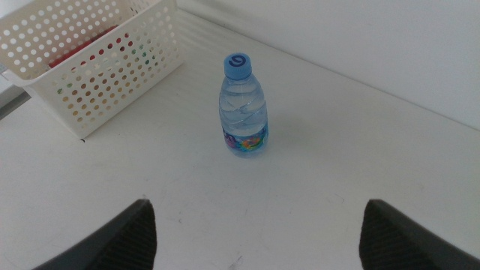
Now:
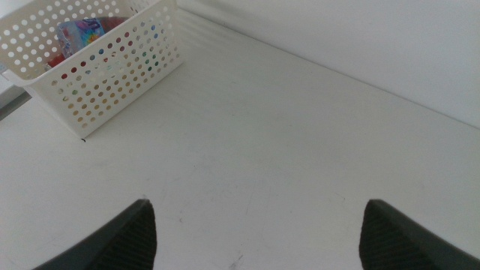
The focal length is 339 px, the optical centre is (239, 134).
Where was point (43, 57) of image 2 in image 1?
[42, 57]
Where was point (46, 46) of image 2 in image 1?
[45, 47]
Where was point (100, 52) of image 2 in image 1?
[100, 52]
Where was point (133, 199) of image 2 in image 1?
[133, 199]
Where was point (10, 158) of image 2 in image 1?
[10, 158]
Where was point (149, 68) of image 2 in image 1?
[149, 69]
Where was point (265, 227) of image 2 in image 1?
[265, 228]
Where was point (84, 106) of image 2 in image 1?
[84, 107]
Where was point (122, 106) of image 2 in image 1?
[122, 106]
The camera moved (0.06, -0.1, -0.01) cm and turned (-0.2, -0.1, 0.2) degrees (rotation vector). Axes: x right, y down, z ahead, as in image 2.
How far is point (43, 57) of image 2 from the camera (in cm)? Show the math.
Match in image 1: (42, 57)
Lens distortion: small
Corrected for the turn = (42, 57) rotated by (0.2, 0.1, -0.2) degrees = (42, 57)
Shift in x = 42 − 43 = -1 px, too small to triangulate
Estimated depth ≈ 59.7 cm
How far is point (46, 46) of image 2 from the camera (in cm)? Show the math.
Match in image 1: (45, 47)
Lens distortion: small
Corrected for the turn = (45, 47) rotated by (0.2, 0.1, -0.2) degrees = (45, 47)
Shift in x = 45 − 46 = -1 px, too small to triangulate
Estimated depth ≈ 59.3 cm
